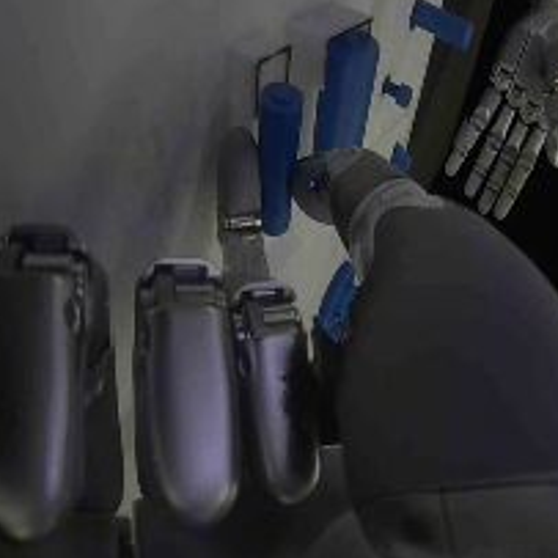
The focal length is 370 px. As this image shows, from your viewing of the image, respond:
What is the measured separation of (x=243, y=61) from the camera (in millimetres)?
120

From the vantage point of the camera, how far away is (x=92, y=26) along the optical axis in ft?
0.258

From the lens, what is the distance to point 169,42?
99mm

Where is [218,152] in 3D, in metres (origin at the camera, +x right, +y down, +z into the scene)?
(-0.024, -0.039, 0.139)

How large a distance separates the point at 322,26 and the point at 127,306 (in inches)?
4.58

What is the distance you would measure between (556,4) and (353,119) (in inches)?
14.97

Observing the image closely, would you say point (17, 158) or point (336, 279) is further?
point (336, 279)

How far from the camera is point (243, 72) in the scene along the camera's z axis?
12.2 centimetres

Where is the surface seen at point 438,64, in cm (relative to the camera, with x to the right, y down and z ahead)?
(18.0, -19.6, 36.7)

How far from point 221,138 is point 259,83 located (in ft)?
0.077

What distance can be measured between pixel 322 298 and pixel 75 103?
277 mm

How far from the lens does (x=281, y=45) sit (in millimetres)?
127

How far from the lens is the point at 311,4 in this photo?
5.55 inches

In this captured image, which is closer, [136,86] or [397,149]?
[136,86]

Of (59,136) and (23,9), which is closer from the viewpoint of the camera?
(23,9)

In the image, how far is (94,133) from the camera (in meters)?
0.094

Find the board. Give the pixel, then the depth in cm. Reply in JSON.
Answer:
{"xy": [28, 20], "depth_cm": 6.6}

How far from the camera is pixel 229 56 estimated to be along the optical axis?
121 mm
